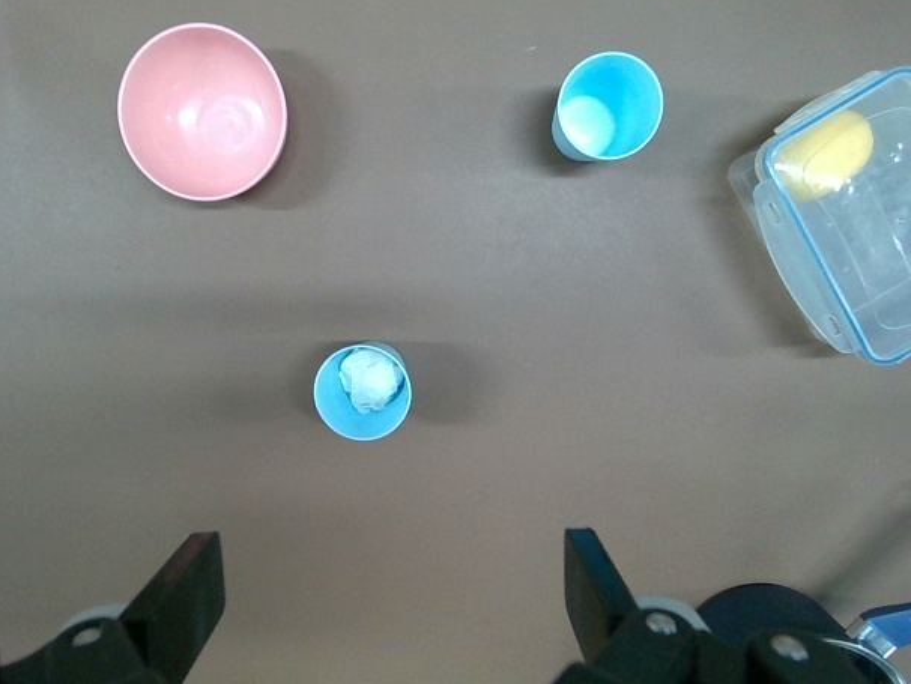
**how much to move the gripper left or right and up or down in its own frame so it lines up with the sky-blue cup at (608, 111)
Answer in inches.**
6.4 inches to the right / 7.9 inches up

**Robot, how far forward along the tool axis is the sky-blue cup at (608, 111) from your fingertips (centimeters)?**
about 35.1 centimeters

